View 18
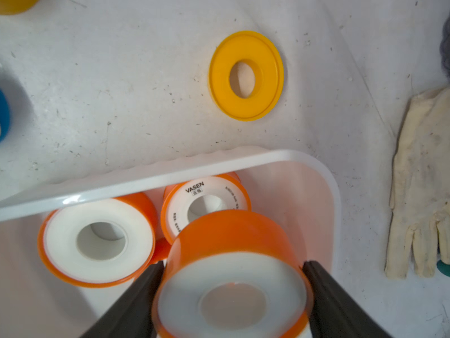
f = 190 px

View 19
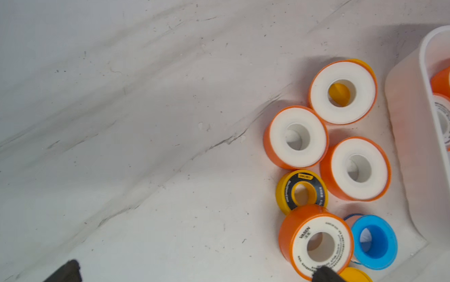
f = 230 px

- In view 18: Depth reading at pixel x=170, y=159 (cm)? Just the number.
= 16.0
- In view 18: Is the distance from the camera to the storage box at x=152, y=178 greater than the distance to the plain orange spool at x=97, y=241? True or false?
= false
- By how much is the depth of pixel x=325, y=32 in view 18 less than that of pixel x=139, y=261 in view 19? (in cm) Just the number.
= 9.1
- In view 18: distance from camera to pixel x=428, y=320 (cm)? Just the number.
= 34.4
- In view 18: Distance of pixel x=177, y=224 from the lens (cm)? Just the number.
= 14.8
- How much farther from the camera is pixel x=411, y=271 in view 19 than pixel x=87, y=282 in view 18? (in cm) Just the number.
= 14.1
